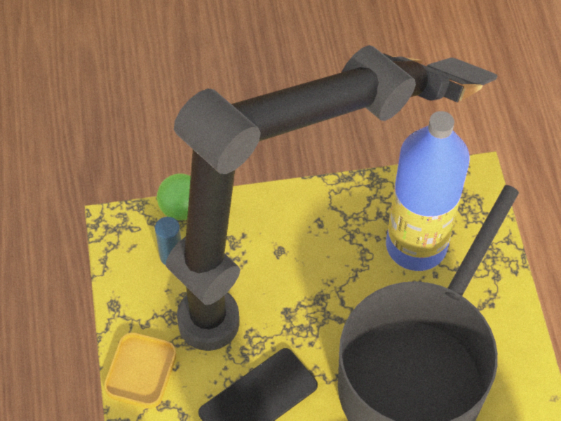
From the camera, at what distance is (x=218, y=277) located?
5.069 ft

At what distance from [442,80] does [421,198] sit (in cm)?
15.9

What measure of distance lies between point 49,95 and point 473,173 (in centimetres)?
125.1

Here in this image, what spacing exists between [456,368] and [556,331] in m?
0.876

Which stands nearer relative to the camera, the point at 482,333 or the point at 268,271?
the point at 482,333

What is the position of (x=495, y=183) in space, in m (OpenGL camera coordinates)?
(0.316, 0.040, -1.843)

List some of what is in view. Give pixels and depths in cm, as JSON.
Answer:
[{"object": "phone", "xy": [263, 391], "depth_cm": 167.0}, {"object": "tray", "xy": [140, 370], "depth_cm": 169.0}]

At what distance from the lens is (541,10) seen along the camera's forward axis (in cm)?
291.9

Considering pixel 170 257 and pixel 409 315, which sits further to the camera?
pixel 409 315

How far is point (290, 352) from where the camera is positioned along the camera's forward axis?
169.8cm

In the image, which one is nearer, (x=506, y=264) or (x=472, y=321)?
(x=472, y=321)

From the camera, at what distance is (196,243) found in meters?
1.501

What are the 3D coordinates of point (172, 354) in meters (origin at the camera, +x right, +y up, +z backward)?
(-0.146, -0.195, -1.701)

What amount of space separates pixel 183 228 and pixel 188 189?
7.0 cm

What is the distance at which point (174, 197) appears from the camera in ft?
5.766

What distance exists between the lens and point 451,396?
1.672m

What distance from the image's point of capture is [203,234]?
4.855 feet

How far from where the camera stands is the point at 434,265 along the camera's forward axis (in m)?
1.769
